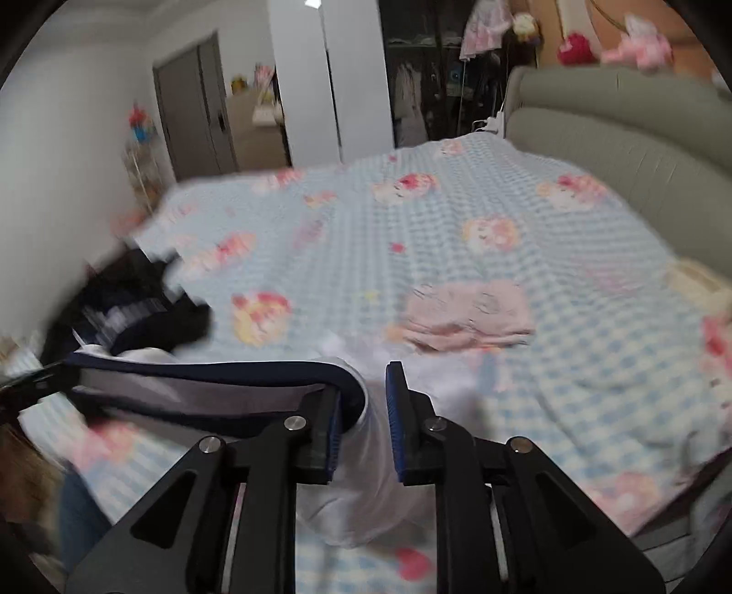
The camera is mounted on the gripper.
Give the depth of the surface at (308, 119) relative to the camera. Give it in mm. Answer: Close to 1697 mm.
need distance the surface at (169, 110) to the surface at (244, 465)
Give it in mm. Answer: It's about 3196 mm.
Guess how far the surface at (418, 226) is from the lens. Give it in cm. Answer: I'd estimate 64.5 cm.
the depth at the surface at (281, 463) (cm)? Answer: 6.1 cm from the camera.
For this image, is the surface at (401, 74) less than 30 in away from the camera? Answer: no
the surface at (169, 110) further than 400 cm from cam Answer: no
